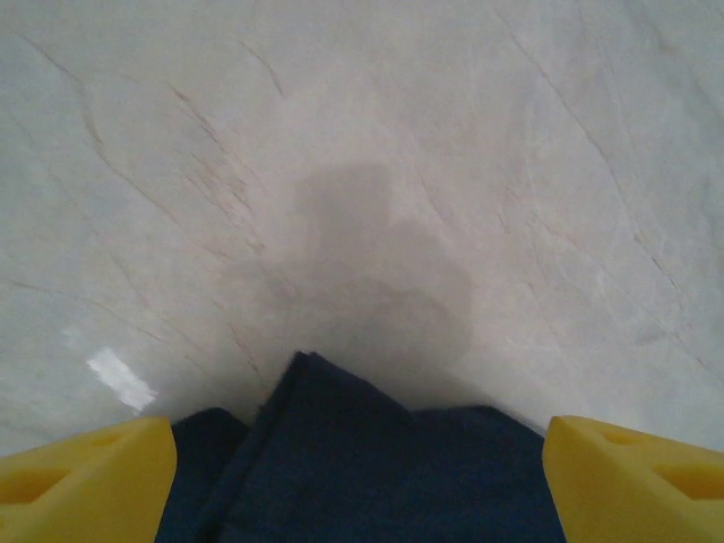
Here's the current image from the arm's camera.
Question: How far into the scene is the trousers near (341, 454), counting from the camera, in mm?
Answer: 151 mm.

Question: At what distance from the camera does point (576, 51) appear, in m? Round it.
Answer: 0.13 m.

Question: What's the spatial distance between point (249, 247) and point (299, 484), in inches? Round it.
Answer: 3 in.

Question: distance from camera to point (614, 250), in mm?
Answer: 144 mm.

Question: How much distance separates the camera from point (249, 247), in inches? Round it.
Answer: 6 in.

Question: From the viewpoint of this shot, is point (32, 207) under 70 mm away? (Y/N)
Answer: N.

